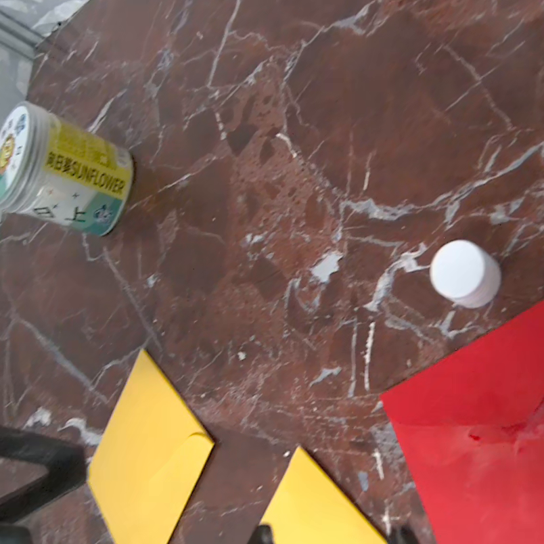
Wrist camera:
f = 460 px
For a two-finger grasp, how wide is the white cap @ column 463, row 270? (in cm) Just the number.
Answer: 3
